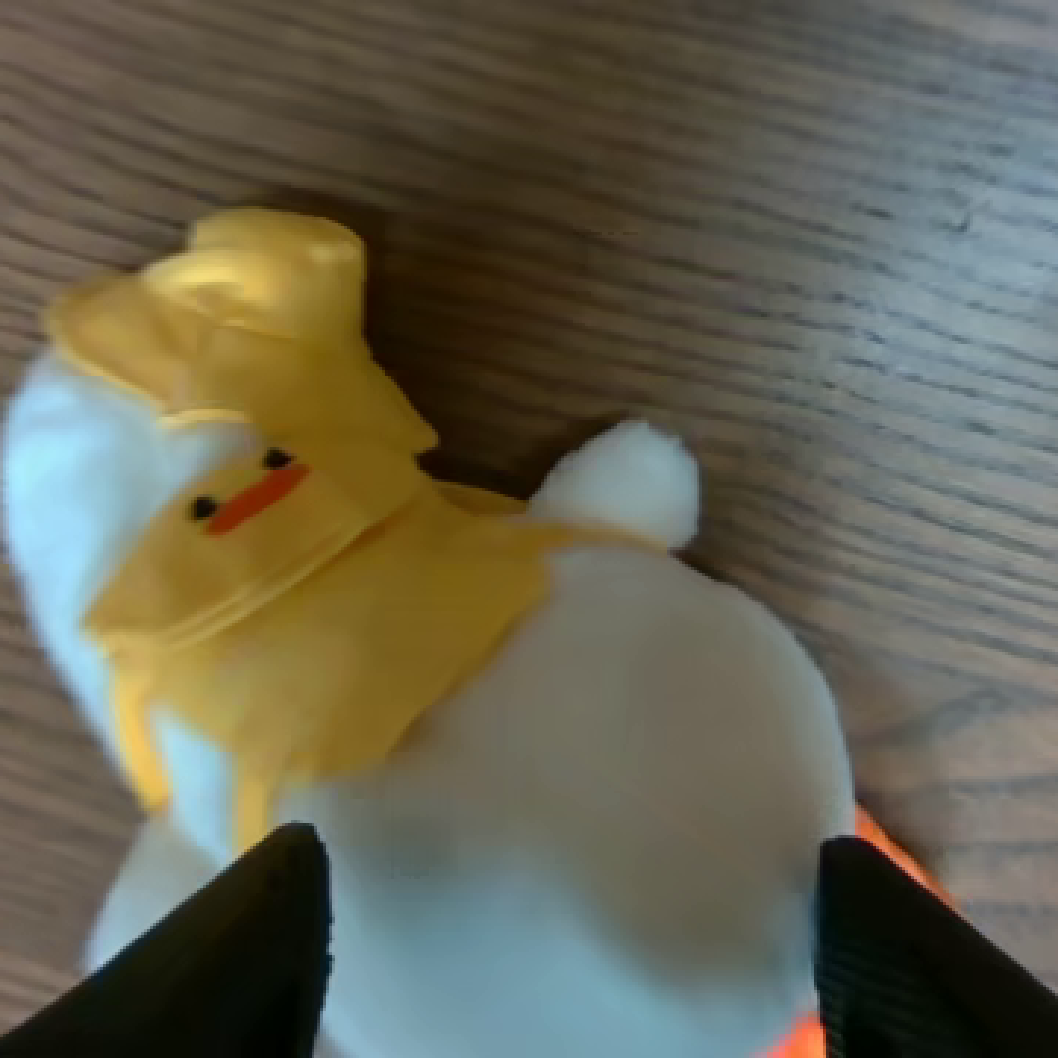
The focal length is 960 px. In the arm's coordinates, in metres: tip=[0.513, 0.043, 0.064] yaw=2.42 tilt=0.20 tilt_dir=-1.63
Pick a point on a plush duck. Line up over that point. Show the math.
Plush duck: pixel (386, 656)
Where the gripper would land: (566, 869)
Offset right in the image ≈ -0.021 m
Offset up in the image ≈ 0.018 m
Image right, in the arm's axes = (cos(yaw), sin(yaw)) = (cos(2.42), sin(2.42)) = (-0.751, 0.661)
Image up, in the arm's axes = (-sin(yaw), cos(yaw)) = (-0.661, -0.751)
Move = offset right × image right + offset up × image up = -0.021 × (-0.751, 0.661) + 0.018 × (-0.661, -0.751) = (0.004, -0.027) m
Goal = tip + move = (0.513, 0.043) + (0.004, -0.027) = (0.517, 0.016) m
Length of the move = √(0.004² + (-0.027)²) = 0.027 m
Lined up already (within 0.02 m)? 0.027 ≥ 0.02, so no
